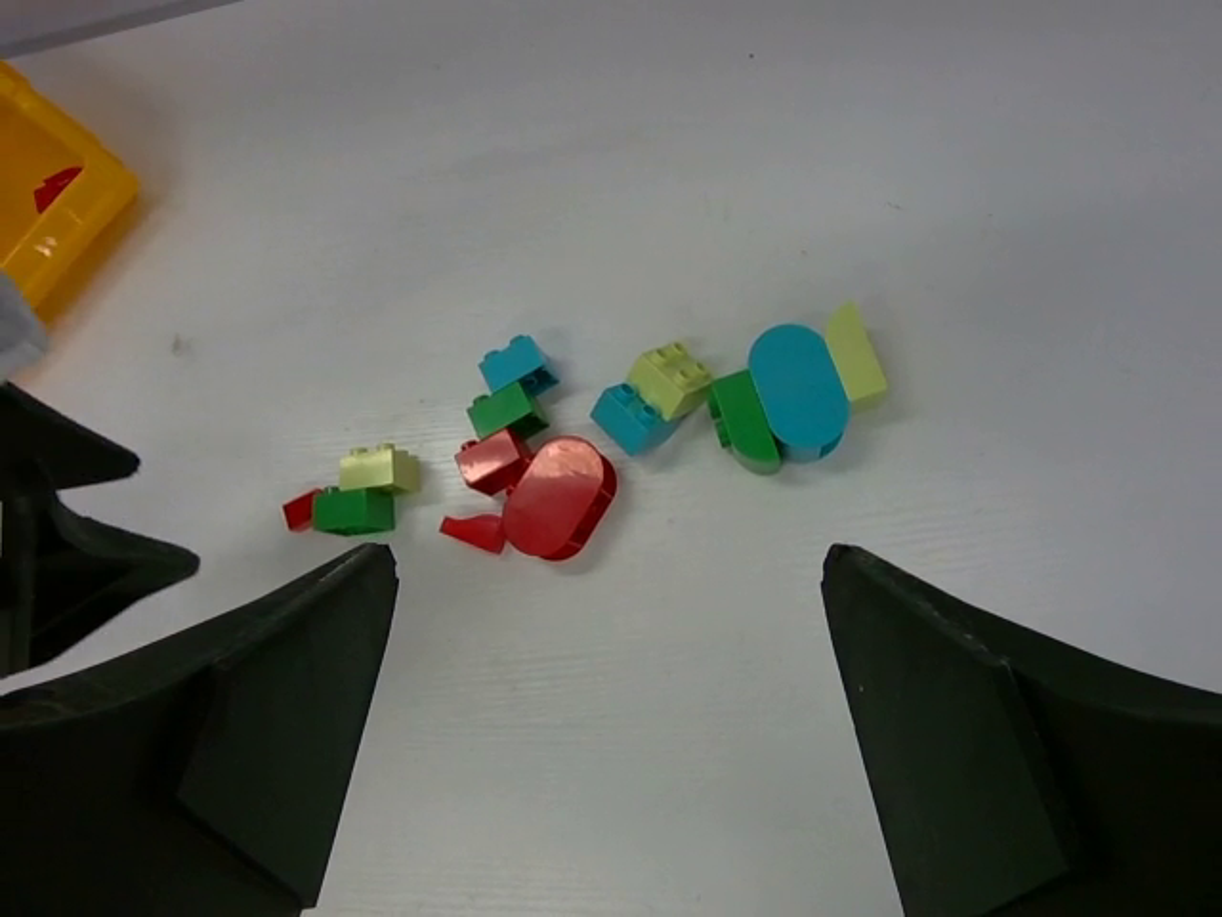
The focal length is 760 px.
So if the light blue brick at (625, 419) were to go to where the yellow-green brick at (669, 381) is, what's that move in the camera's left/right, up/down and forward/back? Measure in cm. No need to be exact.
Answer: 2 cm to the right, 2 cm up and 0 cm back
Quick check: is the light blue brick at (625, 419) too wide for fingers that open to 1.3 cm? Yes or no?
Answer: Yes
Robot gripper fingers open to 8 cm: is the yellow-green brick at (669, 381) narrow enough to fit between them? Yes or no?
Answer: Yes
